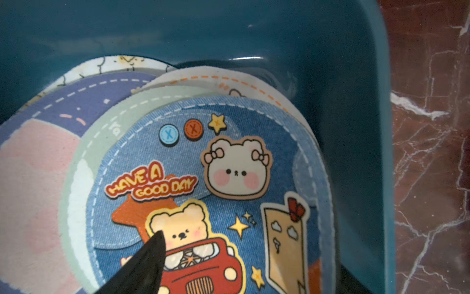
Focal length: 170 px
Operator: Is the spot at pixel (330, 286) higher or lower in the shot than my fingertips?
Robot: lower
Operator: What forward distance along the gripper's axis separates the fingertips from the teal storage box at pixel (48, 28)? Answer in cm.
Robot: approx. 4.7 centimetres
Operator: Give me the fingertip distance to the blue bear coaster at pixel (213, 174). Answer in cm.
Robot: approx. 4.2 centimetres
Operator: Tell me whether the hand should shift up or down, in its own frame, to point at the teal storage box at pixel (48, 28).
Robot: up
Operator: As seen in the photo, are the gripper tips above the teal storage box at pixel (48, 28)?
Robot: no
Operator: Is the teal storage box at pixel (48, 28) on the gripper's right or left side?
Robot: left
